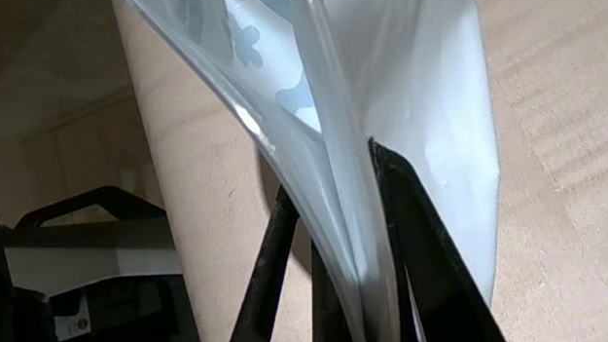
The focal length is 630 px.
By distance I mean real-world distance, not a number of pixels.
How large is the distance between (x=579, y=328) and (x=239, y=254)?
4.30 inches

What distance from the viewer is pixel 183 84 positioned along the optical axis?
24.5cm

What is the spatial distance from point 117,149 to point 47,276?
409 millimetres

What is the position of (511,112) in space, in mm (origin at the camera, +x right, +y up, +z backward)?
(69, 20, -212)

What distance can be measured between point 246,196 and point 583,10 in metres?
0.135

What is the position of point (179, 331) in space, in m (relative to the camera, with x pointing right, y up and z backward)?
(-0.151, -0.192, -0.749)

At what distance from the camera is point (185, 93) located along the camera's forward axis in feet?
0.797

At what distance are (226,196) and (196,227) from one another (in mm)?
16

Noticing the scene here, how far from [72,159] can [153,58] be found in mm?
980

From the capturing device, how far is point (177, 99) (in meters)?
0.244

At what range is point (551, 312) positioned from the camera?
18.9cm

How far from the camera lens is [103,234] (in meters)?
0.806

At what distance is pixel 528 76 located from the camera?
0.217 metres

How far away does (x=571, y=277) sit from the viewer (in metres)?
0.191

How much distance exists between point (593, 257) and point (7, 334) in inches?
14.96

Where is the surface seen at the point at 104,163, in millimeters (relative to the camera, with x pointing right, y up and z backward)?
(-367, 15, -1144)

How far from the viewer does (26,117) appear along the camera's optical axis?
1.218 metres

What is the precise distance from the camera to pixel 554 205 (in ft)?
0.655
